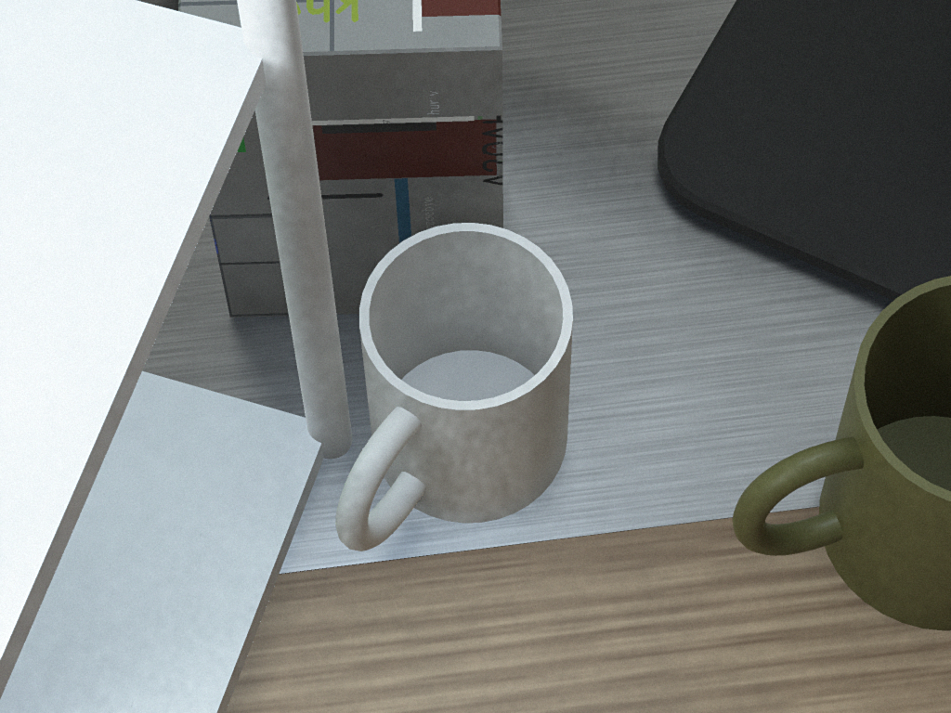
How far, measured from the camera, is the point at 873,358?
75.4 cm

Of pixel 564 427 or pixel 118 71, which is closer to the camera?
pixel 118 71

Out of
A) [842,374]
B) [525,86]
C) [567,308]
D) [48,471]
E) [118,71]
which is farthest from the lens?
[525,86]

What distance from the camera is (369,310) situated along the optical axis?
29.70 inches

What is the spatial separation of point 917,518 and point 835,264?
142 millimetres

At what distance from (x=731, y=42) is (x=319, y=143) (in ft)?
0.654

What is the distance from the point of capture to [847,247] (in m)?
0.846

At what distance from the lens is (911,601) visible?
776 millimetres

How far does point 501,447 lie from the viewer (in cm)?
76.4

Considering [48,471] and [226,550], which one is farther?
[226,550]

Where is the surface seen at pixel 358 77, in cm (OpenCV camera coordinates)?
(-3.4, -8.1, 72.1)

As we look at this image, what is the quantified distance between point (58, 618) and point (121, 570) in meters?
0.025

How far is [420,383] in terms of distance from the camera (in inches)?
32.69

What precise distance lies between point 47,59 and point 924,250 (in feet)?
1.139

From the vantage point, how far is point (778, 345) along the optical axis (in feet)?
2.756

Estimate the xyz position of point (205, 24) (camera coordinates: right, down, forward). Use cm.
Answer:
(-6.8, -8.4, 62.3)

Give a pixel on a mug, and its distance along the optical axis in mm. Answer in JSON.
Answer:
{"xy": [870, 486], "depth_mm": 737}

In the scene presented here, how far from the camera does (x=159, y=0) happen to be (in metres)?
0.910
